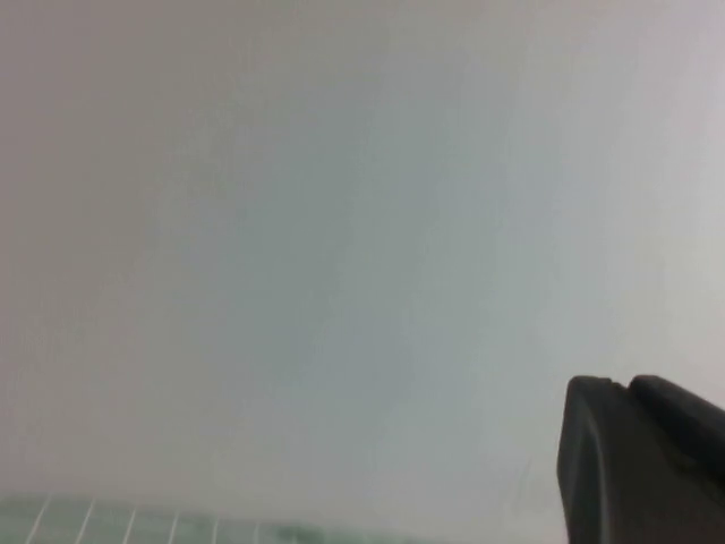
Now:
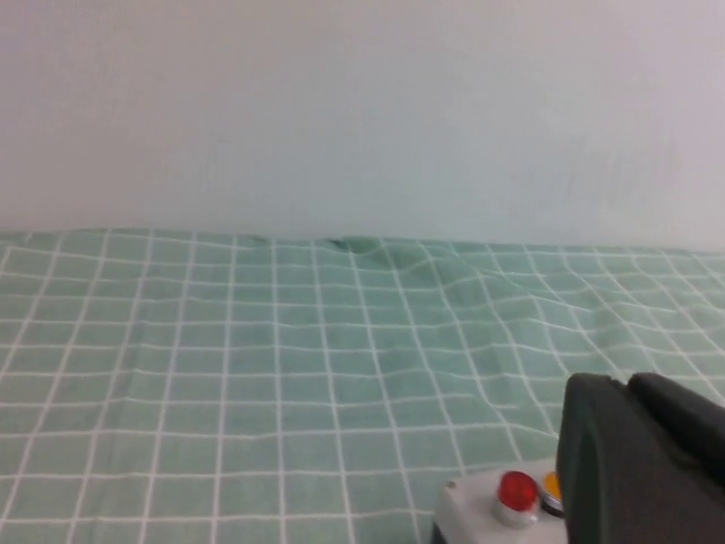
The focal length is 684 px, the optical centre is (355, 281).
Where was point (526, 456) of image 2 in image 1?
out of view
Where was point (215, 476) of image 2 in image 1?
out of view
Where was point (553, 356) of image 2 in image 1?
out of view
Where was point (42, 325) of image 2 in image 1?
out of view
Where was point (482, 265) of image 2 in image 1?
out of view
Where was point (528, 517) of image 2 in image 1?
out of view
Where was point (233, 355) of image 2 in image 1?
out of view
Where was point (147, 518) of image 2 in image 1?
out of view
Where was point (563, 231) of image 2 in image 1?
out of view
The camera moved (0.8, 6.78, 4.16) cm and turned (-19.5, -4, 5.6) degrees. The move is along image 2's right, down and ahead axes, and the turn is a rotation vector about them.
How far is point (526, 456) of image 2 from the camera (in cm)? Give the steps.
Match in image 1: out of view, so can't triangulate
Depth by eye ≈ 56.8 cm
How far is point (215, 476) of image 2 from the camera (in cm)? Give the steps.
Match in image 1: out of view, so can't triangulate
Depth by eye ≈ 53.2 cm
